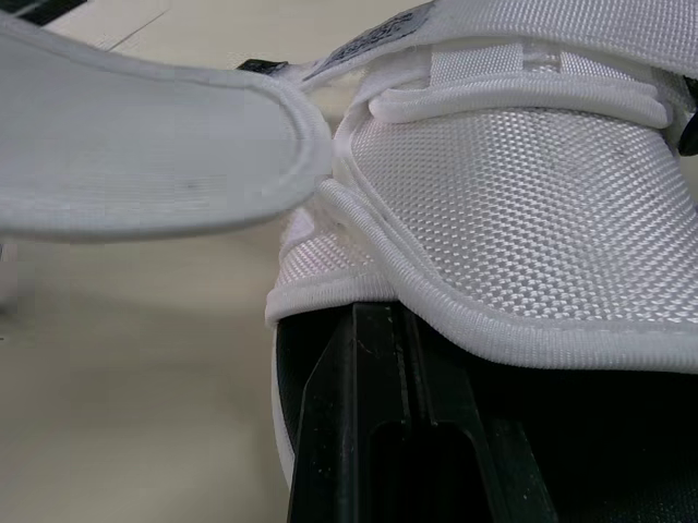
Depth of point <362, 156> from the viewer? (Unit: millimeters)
The camera is 93 mm from point <362, 156>.

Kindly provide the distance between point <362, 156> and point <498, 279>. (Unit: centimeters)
Best guess: 4.3 cm.

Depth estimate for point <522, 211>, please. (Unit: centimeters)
Maybe 7.3 cm.

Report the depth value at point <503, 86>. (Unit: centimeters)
Depth: 8.4 cm.

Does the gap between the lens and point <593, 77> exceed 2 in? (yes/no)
yes

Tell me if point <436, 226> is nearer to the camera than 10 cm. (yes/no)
yes

